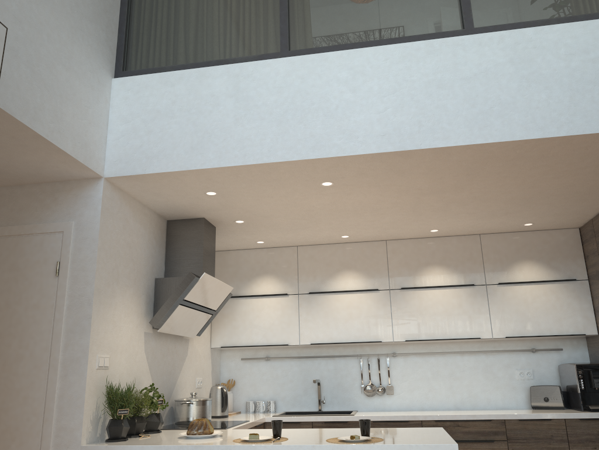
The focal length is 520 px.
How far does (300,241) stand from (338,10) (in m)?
2.20

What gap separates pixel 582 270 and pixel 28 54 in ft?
14.8

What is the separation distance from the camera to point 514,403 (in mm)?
4671

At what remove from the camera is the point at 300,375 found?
505cm

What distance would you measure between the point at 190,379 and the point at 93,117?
235 centimetres

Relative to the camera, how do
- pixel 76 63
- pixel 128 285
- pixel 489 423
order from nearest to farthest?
pixel 76 63
pixel 128 285
pixel 489 423

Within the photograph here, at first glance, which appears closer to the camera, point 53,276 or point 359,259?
point 53,276

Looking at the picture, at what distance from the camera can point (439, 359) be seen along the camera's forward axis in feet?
16.0

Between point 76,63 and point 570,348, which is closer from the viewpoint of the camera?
point 76,63

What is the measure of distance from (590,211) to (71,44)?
157 inches

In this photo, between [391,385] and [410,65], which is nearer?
[410,65]

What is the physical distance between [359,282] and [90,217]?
2.58 metres

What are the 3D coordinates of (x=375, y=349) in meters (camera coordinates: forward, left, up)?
(5.00, -0.74, -1.20)

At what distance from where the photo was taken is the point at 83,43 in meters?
3.12

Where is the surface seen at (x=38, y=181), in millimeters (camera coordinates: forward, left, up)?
(3272, 1644, 275)

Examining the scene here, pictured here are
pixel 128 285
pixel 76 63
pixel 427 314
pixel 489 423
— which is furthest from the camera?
pixel 427 314

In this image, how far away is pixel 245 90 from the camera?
3.24 metres

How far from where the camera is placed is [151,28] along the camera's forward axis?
3551 mm

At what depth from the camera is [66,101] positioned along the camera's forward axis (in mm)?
2907

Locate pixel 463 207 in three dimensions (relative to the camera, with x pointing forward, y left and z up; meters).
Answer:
(4.01, -1.27, 0.14)

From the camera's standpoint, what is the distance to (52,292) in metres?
3.09

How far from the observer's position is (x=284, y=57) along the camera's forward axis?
3.25 meters

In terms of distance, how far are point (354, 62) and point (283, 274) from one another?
95.4 inches
